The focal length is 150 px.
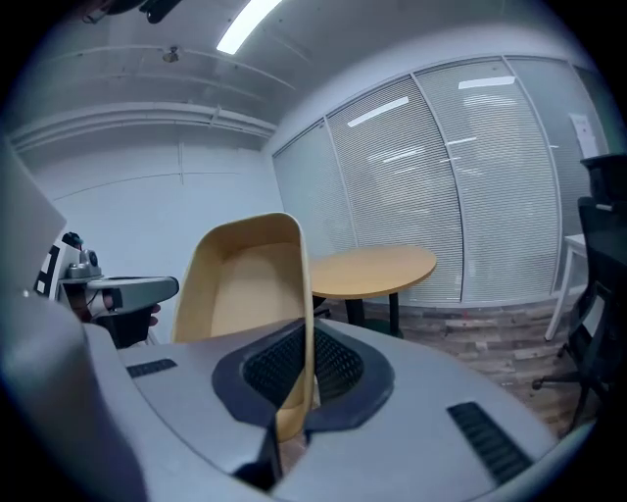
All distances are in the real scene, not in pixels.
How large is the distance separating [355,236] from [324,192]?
671 millimetres

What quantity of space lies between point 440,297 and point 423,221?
32.30 inches

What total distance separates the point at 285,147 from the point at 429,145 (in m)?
1.90

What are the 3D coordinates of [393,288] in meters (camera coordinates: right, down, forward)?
(0.335, 0.174, 0.572)

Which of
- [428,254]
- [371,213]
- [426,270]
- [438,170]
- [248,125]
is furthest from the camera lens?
[248,125]

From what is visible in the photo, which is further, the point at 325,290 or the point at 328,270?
the point at 328,270

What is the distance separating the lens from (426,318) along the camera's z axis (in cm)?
116.5

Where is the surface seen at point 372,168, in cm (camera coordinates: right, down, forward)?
(60.6, -82.1, 136.9)

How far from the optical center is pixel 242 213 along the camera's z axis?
2.02 m

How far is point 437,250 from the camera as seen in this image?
118.0 centimetres

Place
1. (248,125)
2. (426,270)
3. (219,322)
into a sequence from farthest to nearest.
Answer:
1. (248,125)
2. (426,270)
3. (219,322)

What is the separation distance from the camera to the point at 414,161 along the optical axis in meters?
1.11

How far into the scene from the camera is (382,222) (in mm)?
1459

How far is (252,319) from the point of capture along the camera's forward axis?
13.5cm

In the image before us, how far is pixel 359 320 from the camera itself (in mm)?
922

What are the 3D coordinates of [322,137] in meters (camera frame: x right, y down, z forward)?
(0.109, -1.371, 1.604)

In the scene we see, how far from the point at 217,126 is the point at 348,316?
2824mm

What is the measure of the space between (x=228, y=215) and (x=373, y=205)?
73.54 inches

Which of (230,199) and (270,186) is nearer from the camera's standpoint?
(230,199)

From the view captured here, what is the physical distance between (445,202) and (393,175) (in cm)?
55.1

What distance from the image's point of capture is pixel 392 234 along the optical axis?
142.7cm

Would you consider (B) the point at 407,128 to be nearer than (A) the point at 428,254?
No

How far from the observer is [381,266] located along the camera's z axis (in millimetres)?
852
